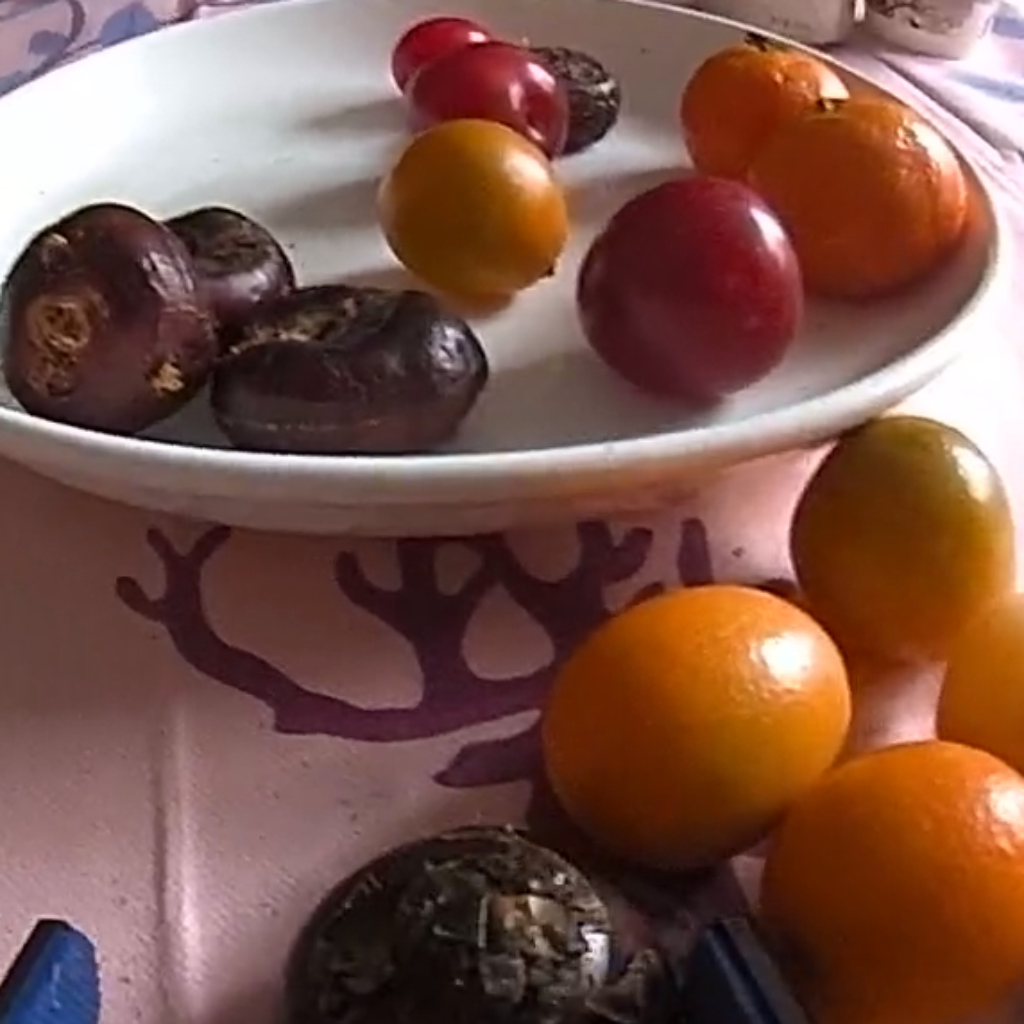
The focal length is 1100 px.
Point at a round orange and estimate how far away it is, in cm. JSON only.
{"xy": [695, 711], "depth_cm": 12.5}
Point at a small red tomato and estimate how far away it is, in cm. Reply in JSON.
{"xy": [686, 292], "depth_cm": 17.0}
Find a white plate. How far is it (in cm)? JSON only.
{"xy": [269, 113], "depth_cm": 29.5}
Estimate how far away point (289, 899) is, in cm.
14.5
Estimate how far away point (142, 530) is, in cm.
19.2
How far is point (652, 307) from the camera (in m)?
0.174
